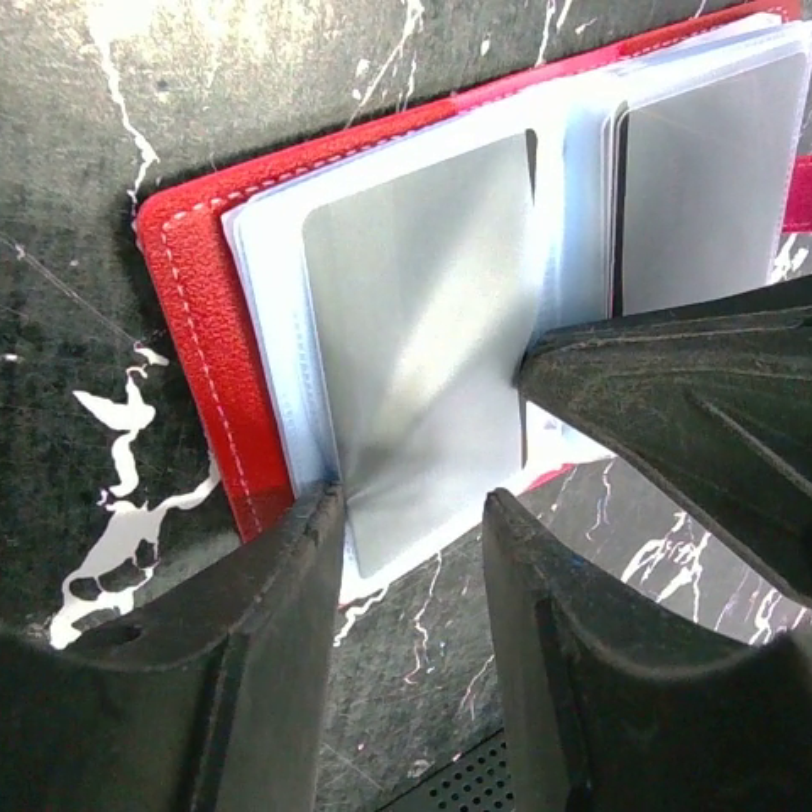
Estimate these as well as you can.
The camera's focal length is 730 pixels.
<question>Camera view: the red card holder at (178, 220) left or right of the gripper?</question>
<answer>left</answer>
<question>Along the gripper's pointing direction, how far is the fingertip plane from the red card holder?</question>
<answer>around 0.7 cm</answer>
